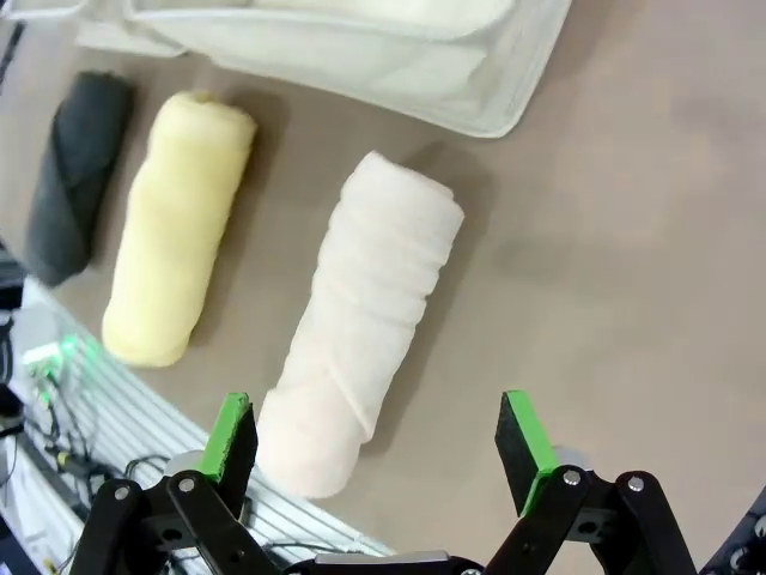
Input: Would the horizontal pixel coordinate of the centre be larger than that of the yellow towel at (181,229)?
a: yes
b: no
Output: a
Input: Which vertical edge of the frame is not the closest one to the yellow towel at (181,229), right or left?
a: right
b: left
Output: a
